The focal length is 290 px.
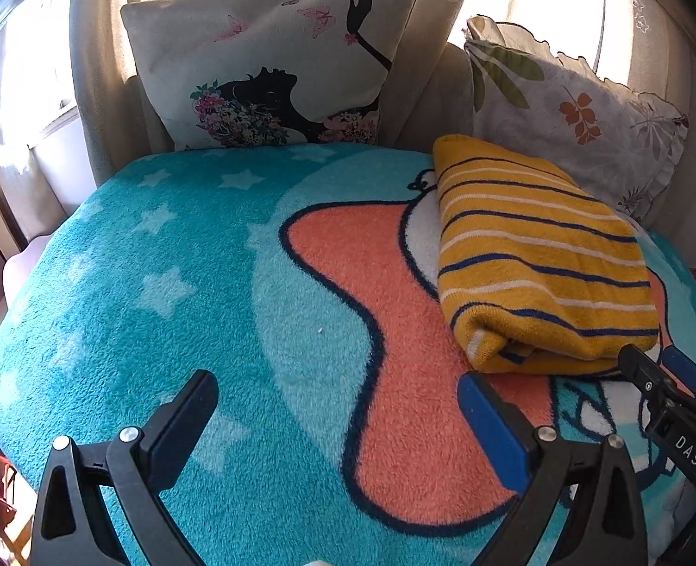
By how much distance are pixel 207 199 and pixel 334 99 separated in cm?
19.0

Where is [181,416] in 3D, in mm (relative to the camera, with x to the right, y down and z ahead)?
(-54, 43, 74)

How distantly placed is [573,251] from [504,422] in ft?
0.54

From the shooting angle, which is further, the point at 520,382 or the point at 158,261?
the point at 158,261

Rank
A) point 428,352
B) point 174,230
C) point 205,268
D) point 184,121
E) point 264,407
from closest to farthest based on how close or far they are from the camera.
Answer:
1. point 264,407
2. point 428,352
3. point 205,268
4. point 174,230
5. point 184,121

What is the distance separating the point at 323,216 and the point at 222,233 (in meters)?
0.09

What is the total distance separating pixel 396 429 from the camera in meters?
0.14

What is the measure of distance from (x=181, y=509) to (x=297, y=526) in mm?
64

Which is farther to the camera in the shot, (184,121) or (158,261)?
(184,121)

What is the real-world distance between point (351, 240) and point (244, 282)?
0.305 feet

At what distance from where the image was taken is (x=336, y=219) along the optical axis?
0.25 meters

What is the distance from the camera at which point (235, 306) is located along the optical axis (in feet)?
0.61

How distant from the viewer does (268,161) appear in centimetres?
33.2

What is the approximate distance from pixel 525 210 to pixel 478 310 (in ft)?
0.36

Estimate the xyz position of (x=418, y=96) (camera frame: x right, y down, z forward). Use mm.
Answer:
(107, -274, 345)

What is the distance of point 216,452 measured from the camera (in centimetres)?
12.1

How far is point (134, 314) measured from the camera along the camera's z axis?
6.87 inches

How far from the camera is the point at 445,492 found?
0.364ft

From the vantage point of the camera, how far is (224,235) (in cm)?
23.5

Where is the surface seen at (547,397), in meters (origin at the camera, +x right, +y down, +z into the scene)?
(0.135, 0.075, 0.145)

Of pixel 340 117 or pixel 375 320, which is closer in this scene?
pixel 375 320

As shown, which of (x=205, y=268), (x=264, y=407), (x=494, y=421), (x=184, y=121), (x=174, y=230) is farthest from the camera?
(x=184, y=121)

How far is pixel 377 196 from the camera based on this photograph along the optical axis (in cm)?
28.1
